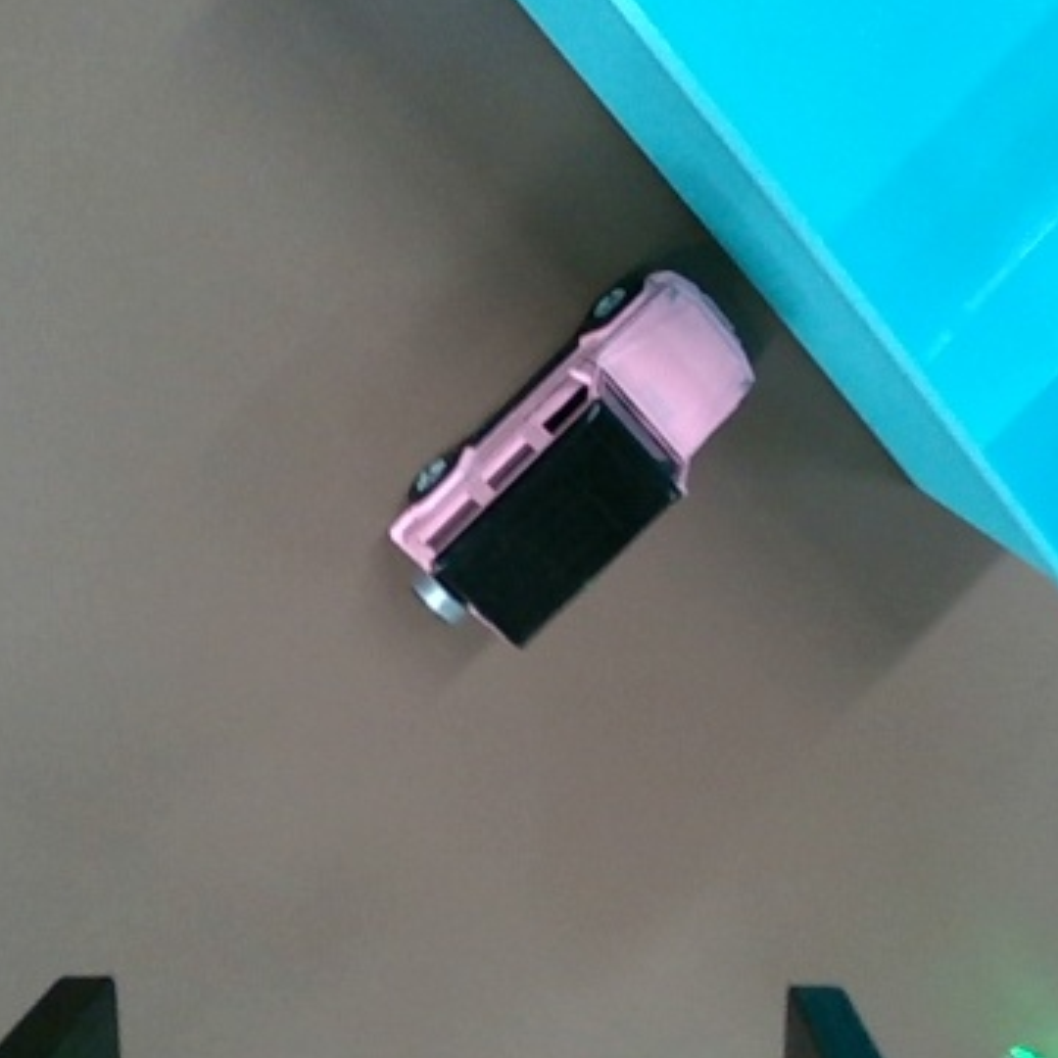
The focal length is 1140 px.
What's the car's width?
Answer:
About 6.0 centimeters
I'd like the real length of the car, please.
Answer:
About 13.0 centimeters
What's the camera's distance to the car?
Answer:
About 34.0 centimeters
